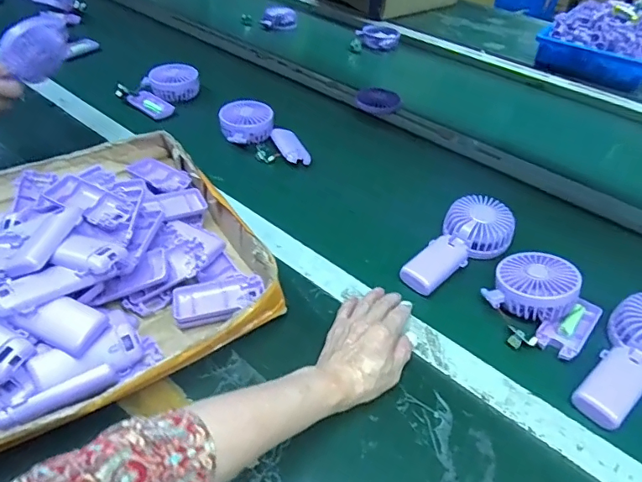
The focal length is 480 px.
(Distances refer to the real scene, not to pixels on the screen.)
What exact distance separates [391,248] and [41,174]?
1.710ft

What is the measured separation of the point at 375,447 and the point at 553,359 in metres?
0.227

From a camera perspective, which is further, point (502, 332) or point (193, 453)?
point (502, 332)

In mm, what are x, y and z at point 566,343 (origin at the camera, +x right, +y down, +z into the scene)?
(270, 113, 533)

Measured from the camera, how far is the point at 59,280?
46.0 centimetres

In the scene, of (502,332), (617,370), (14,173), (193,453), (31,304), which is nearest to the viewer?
(193,453)

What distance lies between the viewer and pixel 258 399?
14.64 inches

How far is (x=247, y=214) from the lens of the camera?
0.659 metres

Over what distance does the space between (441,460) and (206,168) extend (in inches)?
22.05

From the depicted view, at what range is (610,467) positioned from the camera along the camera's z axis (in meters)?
0.432

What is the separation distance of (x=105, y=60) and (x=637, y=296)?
1.113 meters

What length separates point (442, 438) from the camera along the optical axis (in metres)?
0.449

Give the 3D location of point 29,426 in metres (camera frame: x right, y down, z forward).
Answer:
(-0.234, 0.149, 0.388)

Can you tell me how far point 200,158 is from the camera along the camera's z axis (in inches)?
31.71

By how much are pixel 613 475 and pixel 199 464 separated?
360 mm

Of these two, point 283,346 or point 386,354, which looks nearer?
point 386,354

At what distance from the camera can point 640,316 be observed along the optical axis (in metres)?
0.528

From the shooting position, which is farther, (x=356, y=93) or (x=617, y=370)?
(x=356, y=93)

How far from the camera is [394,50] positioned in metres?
1.252

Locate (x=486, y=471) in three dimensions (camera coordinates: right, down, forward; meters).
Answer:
(0.147, 0.205, 0.430)

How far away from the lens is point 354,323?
0.496m

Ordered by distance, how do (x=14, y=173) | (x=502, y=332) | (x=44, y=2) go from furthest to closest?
(x=44, y=2), (x=14, y=173), (x=502, y=332)

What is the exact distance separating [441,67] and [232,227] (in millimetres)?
867
